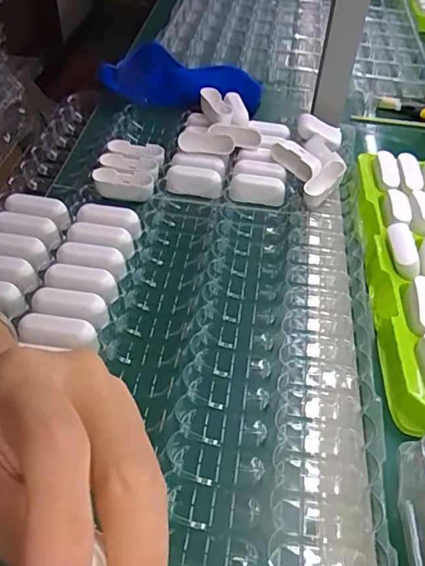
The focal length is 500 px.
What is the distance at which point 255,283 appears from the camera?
508 mm

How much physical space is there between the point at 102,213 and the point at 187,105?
0.251 metres

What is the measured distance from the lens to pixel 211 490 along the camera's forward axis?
351mm

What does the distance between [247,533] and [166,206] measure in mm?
365

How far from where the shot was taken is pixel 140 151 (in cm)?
61.2

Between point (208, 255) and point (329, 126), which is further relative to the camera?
point (329, 126)

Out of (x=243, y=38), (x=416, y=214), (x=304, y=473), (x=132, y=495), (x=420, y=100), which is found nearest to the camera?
(x=132, y=495)

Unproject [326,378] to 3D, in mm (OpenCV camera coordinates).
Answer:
(98, 82, 422)

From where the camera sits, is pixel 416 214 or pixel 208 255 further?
pixel 416 214

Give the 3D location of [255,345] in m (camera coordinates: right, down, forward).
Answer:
(0.039, 0.057, 0.451)

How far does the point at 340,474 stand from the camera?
0.361m

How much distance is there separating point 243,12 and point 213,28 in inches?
3.98

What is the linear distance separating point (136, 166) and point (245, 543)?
0.421 meters

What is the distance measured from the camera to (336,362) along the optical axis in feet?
1.429

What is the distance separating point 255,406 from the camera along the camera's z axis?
0.404 m

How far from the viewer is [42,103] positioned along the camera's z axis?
1.585 m

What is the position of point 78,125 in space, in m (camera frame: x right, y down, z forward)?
(-0.175, -0.206, 0.695)

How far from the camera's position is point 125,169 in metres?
0.586

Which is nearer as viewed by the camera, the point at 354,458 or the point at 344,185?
the point at 354,458

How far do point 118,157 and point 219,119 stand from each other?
13.7 centimetres

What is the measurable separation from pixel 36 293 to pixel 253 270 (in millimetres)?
208

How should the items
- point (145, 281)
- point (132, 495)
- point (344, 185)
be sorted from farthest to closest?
point (344, 185) > point (145, 281) > point (132, 495)

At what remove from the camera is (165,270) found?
1.667 feet
